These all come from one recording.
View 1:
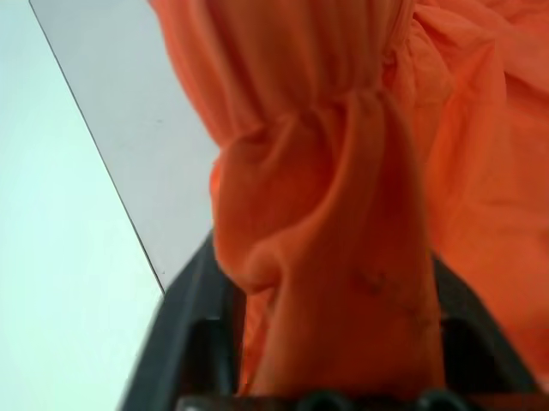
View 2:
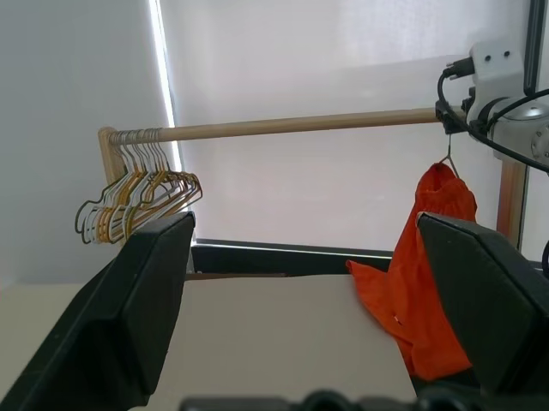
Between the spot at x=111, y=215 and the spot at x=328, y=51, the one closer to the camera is the spot at x=111, y=215.
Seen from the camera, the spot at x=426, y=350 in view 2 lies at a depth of 47 cm.
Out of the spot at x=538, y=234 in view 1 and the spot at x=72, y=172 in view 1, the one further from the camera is the spot at x=72, y=172 in view 1.
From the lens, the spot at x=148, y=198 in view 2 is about 67 cm away.
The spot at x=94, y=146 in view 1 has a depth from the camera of 33 cm.
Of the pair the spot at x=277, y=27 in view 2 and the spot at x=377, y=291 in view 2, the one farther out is the spot at x=277, y=27 in view 2.
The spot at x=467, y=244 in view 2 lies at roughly 8 cm from the camera.
